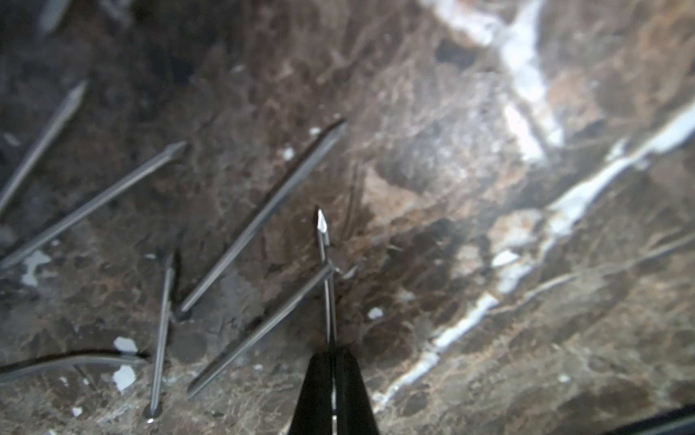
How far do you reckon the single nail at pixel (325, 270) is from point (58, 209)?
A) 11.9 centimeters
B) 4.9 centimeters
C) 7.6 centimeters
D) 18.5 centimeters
C
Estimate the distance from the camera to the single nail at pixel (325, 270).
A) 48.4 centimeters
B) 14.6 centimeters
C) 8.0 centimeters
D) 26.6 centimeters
C
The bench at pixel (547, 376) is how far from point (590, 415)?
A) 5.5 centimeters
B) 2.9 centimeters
B
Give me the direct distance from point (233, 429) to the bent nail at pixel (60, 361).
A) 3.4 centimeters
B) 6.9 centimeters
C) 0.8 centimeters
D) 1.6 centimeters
B
